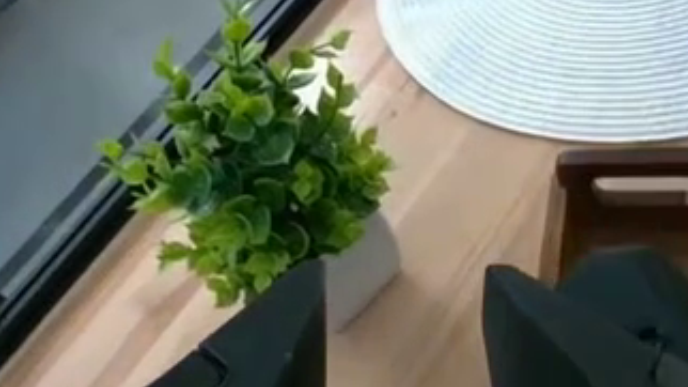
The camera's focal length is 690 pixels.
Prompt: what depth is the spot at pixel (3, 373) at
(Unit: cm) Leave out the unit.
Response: 45.8

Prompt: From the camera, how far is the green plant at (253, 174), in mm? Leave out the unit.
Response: 291

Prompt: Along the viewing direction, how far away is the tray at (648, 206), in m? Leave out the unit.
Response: 0.316

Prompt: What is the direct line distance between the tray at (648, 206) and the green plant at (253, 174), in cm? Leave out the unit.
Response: 18.0

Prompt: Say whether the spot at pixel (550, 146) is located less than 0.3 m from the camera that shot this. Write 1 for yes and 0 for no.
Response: 0

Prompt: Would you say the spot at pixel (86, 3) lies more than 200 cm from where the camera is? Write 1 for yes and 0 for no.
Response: 1

